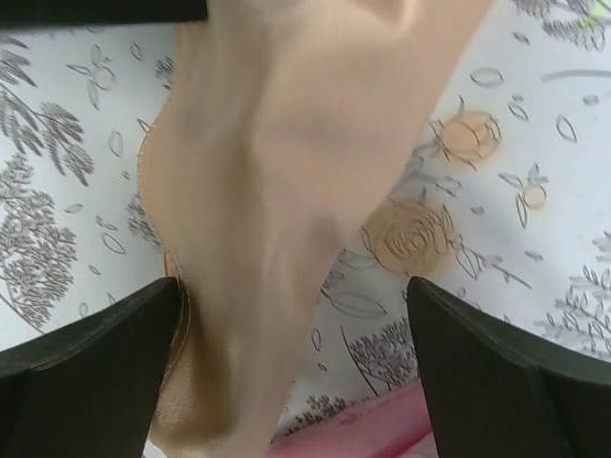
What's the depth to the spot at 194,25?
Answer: 5.3 inches
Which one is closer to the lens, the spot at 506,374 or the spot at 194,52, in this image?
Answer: the spot at 506,374
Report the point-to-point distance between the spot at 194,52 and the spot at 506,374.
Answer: 4.8 inches
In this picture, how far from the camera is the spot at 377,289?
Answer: 6.2 inches
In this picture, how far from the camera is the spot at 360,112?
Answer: 4.5 inches
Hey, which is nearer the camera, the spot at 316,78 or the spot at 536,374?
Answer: the spot at 536,374
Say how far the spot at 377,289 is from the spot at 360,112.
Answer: 2.7 inches
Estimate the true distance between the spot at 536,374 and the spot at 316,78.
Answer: 3.2 inches
